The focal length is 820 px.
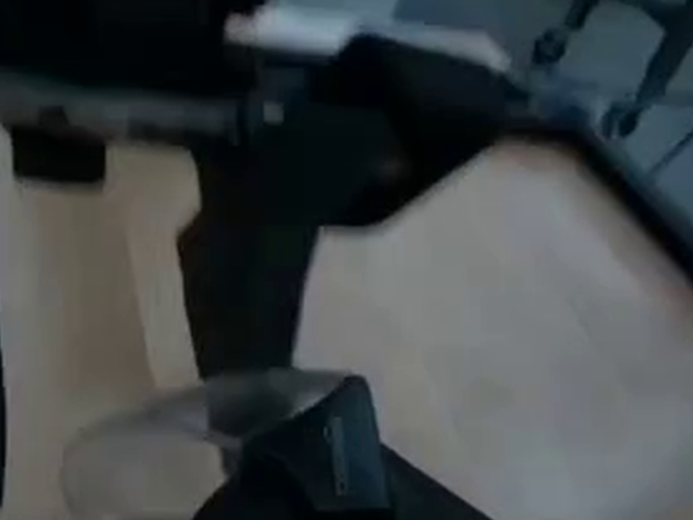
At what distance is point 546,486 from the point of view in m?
0.35

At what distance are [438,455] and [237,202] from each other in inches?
7.97

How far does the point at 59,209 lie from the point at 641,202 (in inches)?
15.00

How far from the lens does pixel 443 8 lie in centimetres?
321.9

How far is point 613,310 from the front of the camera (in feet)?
1.57

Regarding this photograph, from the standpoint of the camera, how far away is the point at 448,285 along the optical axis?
450 mm

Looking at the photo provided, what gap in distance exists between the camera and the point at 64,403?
30.1cm

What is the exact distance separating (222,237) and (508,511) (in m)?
0.20

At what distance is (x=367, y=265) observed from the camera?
17.33 inches

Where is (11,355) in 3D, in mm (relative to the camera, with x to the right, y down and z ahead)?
(-135, 38, 311)

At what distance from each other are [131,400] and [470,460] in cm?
14.4

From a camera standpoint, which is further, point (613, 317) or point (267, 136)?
point (613, 317)

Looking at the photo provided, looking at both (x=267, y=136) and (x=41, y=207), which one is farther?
(x=41, y=207)

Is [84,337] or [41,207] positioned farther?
[41,207]

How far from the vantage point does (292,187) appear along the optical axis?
0.17m

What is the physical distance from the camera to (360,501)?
8.4 cm

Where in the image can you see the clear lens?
(171,440)

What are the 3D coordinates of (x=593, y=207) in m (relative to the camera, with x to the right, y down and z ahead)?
(0.163, -0.034, 0.580)
